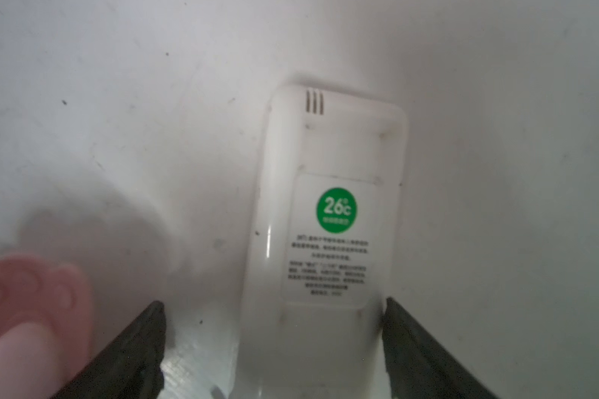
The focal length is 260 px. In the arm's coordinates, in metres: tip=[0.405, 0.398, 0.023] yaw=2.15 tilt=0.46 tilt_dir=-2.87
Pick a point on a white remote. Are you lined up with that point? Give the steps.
White remote: pixel (329, 221)
Where the gripper would land: (271, 314)
Gap right in the picture ~ 0.020 m
Gap up in the picture ~ 0.034 m
Picture right, in the arm's axes = (cos(yaw), sin(yaw)) = (cos(2.15), sin(2.15)) = (-0.547, 0.837)
Picture up, in the arm's axes = (-sin(yaw), cos(yaw)) = (-0.837, -0.547)
Move = gap right * picture right + gap up * picture up = 0.020 * (-0.547, 0.837) + 0.034 * (-0.837, -0.547) = (-0.039, -0.002) m
Goal = tip + move = (0.405, 0.398) + (-0.039, -0.002) = (0.366, 0.396) m
Length of the move = sqrt((-0.039)**2 + (-0.002)**2) = 0.039 m
Lined up (within 0.02 m)? 0.039 >= 0.02, so no
